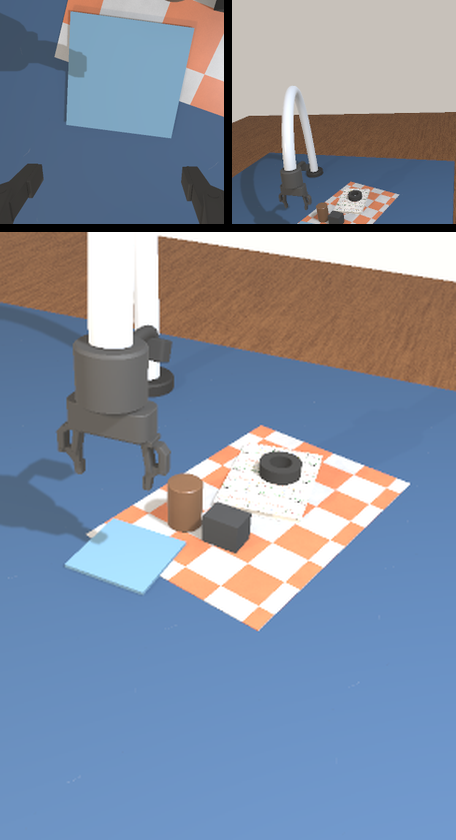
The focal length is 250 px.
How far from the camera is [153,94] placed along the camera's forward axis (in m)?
0.23

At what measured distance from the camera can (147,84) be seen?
0.22 meters

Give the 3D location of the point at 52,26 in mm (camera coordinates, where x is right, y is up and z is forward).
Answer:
(-52, 75, 219)

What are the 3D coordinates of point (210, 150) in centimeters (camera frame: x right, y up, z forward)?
(10.1, -3.9, 24.7)

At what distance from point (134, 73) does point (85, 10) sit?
0.07m

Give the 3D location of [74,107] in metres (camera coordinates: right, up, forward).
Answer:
(-0.036, 0.004, 0.238)

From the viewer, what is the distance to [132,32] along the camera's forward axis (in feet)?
0.68

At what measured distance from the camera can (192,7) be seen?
0.657ft

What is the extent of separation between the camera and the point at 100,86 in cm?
22.8

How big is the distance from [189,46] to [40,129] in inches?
6.51

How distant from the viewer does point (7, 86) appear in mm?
243

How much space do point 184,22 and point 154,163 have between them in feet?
0.47

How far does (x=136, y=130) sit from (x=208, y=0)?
130mm

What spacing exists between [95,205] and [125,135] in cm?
9.8

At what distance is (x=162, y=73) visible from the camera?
0.22 meters

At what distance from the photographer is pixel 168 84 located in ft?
0.73

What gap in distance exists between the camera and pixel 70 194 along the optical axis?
0.931ft
